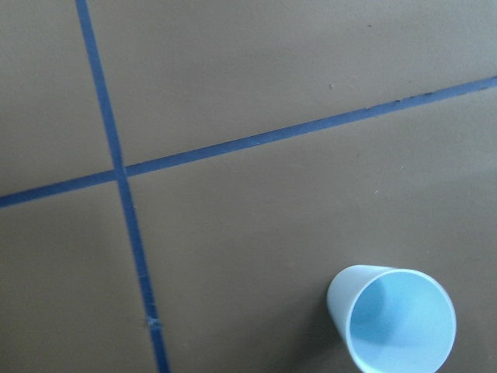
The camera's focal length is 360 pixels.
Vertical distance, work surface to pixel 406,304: 25 mm.
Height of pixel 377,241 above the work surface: 0 mm.
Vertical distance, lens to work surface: 328 mm.
